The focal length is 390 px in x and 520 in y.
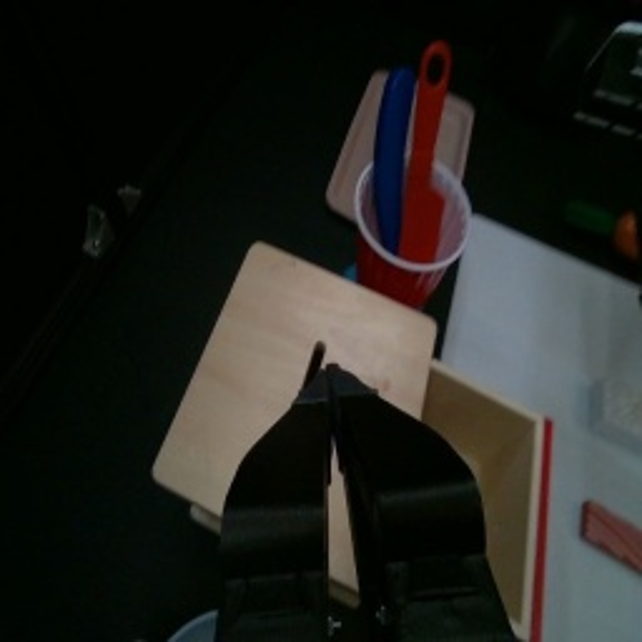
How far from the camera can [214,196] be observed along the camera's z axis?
463 millimetres

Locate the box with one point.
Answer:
(299,377)

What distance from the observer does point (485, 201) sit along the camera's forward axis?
1.579ft

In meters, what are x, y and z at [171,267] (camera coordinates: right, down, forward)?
(-0.162, -0.046, 0.423)

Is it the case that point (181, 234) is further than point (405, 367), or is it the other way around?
point (181, 234)

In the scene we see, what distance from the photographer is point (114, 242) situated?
0.422m

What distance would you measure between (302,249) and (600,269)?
34.5 centimetres

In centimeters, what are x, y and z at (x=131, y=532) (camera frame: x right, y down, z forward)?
(-15.9, 13.1, 32.5)

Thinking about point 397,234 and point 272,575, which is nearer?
point 272,575

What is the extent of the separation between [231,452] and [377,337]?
0.114m

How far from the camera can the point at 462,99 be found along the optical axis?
0.550m

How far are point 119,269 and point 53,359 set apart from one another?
92 mm

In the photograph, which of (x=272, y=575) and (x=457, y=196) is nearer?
(x=272, y=575)

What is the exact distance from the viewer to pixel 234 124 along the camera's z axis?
510mm

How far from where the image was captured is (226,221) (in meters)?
0.450

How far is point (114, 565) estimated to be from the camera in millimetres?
316

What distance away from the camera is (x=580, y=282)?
17.33 inches

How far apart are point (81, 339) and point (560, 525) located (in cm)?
46.6
